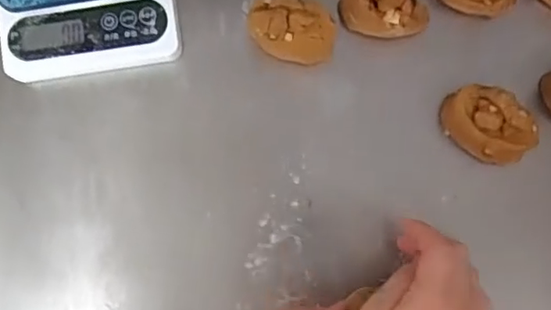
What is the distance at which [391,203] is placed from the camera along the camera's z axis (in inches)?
17.65

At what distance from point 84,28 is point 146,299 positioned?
211mm

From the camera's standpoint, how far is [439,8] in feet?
1.481

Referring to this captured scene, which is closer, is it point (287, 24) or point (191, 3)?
point (287, 24)

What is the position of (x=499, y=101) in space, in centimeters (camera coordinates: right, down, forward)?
(15.8, -3.8, 40.0)

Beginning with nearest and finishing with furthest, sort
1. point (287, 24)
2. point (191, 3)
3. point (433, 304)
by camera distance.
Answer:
1. point (433, 304)
2. point (287, 24)
3. point (191, 3)

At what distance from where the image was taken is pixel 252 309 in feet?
1.416

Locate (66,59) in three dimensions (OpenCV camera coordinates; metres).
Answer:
(-0.158, -0.071, 0.435)

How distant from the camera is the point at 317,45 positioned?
42.4cm

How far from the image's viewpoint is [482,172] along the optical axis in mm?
444

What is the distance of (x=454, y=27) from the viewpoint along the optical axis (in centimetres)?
45.3

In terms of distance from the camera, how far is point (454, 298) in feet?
1.169

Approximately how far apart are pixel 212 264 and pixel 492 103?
0.239m

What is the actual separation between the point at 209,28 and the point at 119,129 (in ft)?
0.345

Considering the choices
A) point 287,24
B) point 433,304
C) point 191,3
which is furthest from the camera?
point 191,3

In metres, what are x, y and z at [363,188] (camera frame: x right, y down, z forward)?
(0.069, 0.026, 0.445)

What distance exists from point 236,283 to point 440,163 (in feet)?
0.612

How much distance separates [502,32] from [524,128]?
3.75 inches

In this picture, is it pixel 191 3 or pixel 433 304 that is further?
pixel 191 3

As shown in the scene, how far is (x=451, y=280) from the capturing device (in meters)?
0.356

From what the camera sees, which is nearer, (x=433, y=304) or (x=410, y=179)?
(x=433, y=304)

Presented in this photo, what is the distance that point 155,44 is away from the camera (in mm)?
435

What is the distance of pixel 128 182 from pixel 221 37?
0.439 ft
